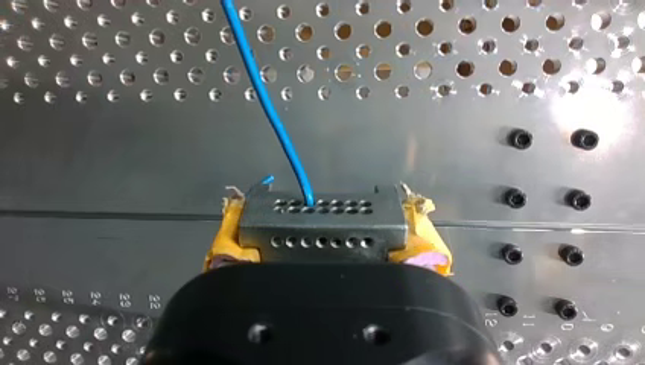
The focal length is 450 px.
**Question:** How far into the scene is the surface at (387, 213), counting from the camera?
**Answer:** 123 mm.

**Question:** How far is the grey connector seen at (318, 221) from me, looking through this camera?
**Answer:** 120 mm.

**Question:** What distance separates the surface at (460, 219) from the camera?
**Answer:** 243 mm.

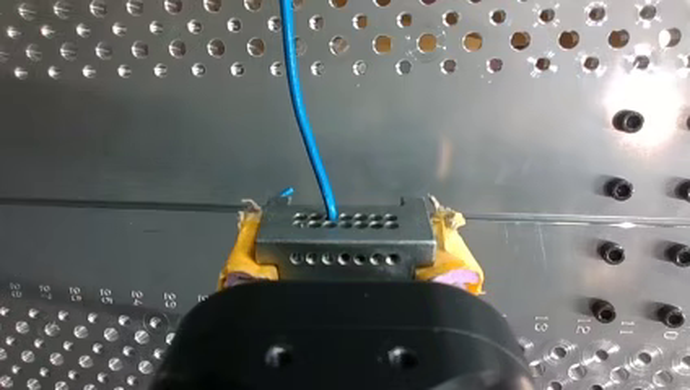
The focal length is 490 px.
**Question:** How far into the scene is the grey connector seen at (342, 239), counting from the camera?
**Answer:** 118 mm.

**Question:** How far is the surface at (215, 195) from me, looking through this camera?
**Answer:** 256 mm.

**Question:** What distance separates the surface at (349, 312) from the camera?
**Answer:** 81 mm.

